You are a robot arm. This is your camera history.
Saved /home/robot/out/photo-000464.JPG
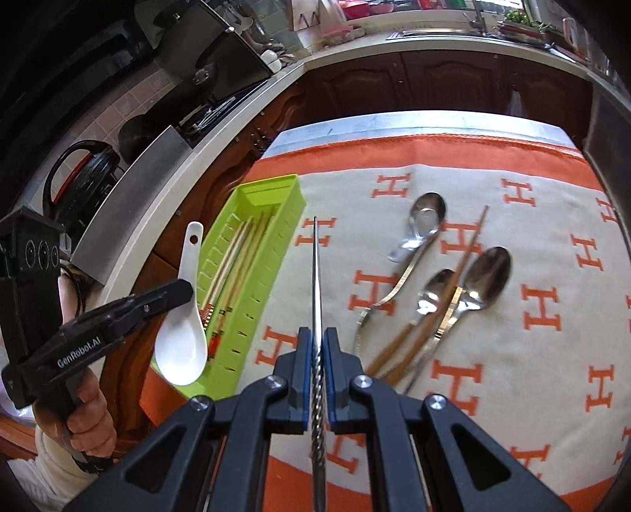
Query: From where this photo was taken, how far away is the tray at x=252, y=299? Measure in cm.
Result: Depth: 25 cm.
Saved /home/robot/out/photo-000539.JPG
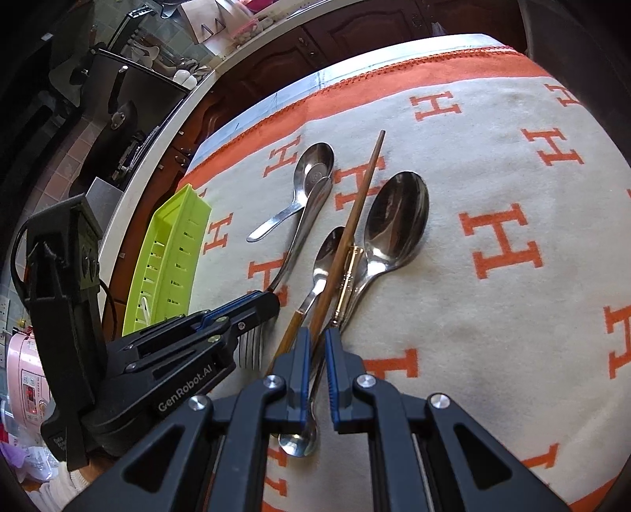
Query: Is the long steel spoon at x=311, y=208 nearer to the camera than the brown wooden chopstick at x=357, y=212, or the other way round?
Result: Should be the brown wooden chopstick.
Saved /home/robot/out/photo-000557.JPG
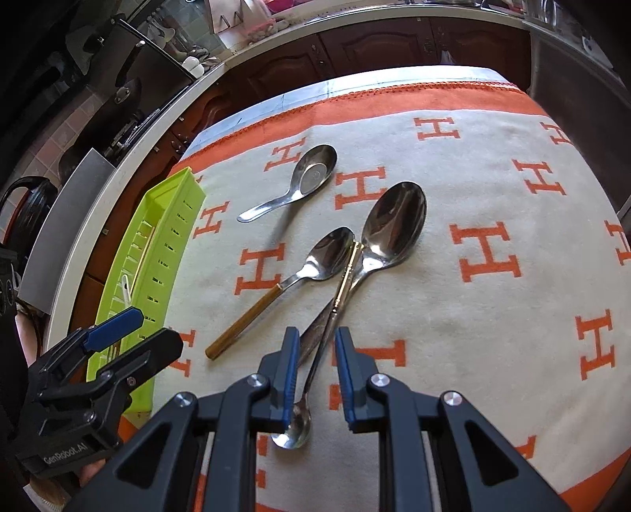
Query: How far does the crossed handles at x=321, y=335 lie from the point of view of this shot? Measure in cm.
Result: 15 cm, roughly.
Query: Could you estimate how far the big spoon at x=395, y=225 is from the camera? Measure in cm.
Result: Maybe 15 cm.
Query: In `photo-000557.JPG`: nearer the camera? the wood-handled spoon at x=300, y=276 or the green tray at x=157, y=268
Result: Should be the wood-handled spoon.
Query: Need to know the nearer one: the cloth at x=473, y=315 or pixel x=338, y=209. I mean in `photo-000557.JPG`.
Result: Closer: the cloth at x=473, y=315
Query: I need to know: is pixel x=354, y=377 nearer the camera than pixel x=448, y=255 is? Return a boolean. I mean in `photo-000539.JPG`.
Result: true
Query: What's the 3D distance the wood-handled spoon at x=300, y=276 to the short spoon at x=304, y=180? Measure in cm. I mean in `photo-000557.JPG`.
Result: ~10 cm
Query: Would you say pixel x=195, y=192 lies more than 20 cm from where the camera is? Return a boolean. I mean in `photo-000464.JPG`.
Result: true
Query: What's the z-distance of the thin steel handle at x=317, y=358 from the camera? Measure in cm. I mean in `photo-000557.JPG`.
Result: It's about 15 cm away.
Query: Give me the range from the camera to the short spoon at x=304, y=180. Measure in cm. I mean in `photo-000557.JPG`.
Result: 22 cm from the camera.
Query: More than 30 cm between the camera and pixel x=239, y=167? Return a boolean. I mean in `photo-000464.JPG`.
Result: true
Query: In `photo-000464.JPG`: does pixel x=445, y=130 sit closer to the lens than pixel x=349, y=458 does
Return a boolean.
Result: false
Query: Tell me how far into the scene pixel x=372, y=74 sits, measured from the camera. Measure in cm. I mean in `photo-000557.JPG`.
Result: Its depth is about 31 cm.
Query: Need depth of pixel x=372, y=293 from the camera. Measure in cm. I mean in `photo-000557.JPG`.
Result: 15 cm, roughly.
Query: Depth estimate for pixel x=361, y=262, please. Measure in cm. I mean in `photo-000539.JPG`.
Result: Pixel x=361, y=262 sits about 15 cm away.
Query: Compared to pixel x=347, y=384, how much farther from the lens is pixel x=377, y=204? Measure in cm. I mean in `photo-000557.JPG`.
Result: by 8 cm
